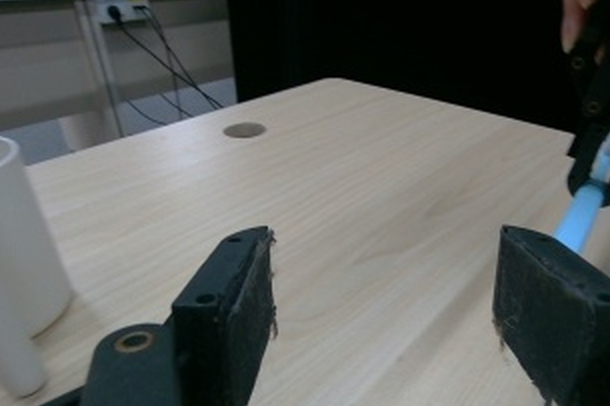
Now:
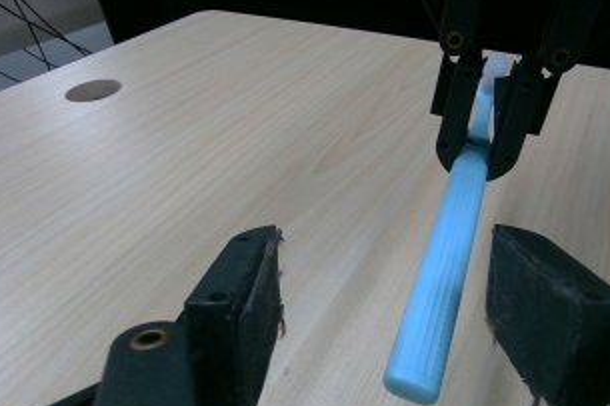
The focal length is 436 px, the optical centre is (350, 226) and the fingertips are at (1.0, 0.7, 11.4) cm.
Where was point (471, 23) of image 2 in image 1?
[605, 98]
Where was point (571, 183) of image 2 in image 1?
out of view
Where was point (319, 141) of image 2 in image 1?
[429, 191]
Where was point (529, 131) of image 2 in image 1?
out of view
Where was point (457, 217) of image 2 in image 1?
[575, 227]
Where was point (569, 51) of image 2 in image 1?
out of view
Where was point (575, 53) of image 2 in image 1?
out of view
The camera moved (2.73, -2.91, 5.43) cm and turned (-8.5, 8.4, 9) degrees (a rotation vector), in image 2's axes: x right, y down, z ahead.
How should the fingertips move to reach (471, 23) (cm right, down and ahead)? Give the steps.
Match in image 1: (605, 98)
Lens distortion: too large to triangulate
Depth ≈ 13.6 cm
Right of the camera = (x − centre x) × depth / focal length = (471 − 350) × 13.6 / 436 = 3.8 cm
Down from the camera = (y − centre y) × depth / focal length = (23 − 226) × 13.6 / 436 = -6.3 cm
Offset = (right, down, depth) − fingertips = (3.8, -6.3, 13.6) − (1.0, 0.7, 11.4) = (2.8, -7.0, 2.2) cm
Between the fingers? no
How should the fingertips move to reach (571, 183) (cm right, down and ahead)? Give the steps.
Match in image 1: out of view, so can't triangulate
Depth ≈ 28.5 cm
Right of the camera = (x − centre x) × depth / focal length = (571 − 350) × 28.5 / 436 = 14.4 cm
Down from the camera = (y − centre y) × depth / focal length = (183 − 226) × 28.5 / 436 = -2.8 cm
Offset = (right, down, depth) − fingertips = (14.4, -2.8, 28.5) − (1.0, 0.7, 11.4) = (13.4, -3.5, 17.1) cm
Between the fingers? no
